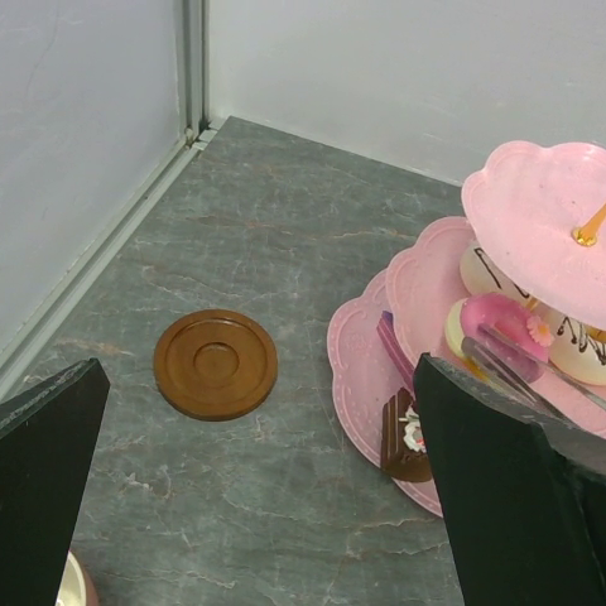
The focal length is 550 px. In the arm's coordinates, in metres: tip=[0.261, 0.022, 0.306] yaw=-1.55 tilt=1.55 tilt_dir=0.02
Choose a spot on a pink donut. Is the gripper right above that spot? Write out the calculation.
Pink donut: pixel (493, 309)
Spot straight below the gripper: (225, 595)
Gap right in the image ≈ 0.176 m
Gap up in the image ≈ 0.155 m
Image right, in the arm's axes = (cos(yaw), sin(yaw)) = (cos(-1.55), sin(-1.55)) = (0.021, -1.000)
Image up, in the arm's axes = (-sin(yaw), cos(yaw)) = (1.000, 0.021)
Move = gap right * image right + gap up * image up = 0.176 * (0.021, -1.000) + 0.155 * (1.000, 0.021) = (0.159, -0.173) m
Target = tip + move = (0.261, 0.022) + (0.159, -0.173) = (0.420, -0.151) m
Length of the move = sqrt(0.159^2 + (-0.173)^2) = 0.235 m
Lined up (within 0.02 m)? 0.235 >= 0.02, so no
